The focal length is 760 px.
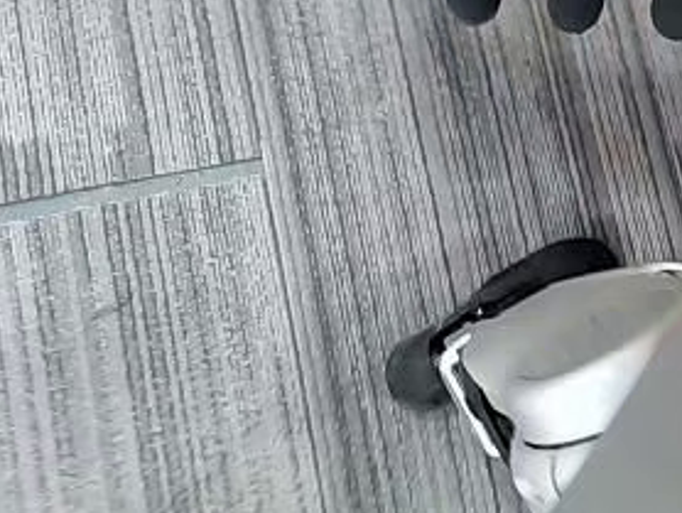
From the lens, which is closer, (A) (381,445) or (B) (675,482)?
(B) (675,482)

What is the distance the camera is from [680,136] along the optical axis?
53.3cm

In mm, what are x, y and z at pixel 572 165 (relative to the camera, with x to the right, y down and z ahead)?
(170, -68, 545)

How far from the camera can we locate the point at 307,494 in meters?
0.559

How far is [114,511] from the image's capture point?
57.5 centimetres

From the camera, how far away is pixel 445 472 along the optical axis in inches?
21.47

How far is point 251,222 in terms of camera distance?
57.7cm

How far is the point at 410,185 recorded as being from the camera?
0.563 meters

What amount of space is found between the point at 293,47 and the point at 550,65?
19.4cm

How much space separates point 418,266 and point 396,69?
0.149 metres

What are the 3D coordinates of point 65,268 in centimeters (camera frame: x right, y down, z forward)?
(-18.5, 0.6, 59.1)

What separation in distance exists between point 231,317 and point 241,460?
97 mm

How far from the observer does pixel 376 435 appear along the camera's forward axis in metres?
0.555

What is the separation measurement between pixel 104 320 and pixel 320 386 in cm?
15.5

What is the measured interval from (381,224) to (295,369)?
0.118 metres

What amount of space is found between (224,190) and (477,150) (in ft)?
0.605

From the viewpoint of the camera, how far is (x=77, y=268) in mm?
590

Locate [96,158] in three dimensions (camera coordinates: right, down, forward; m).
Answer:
(-0.169, -0.072, 0.595)

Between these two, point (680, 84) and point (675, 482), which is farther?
point (680, 84)

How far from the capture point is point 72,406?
584 millimetres
